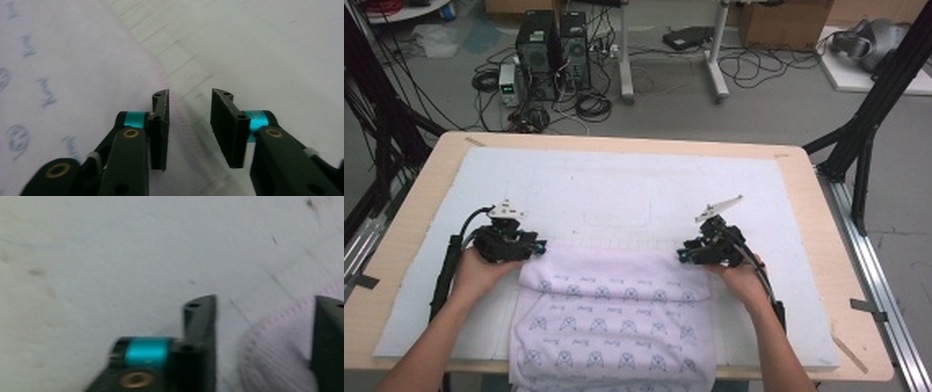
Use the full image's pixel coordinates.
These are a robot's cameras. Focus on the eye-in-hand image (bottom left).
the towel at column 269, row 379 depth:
94 mm.
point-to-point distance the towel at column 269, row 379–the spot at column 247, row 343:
15 mm.
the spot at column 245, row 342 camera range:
108 mm.
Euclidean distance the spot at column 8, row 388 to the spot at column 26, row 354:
11 mm.
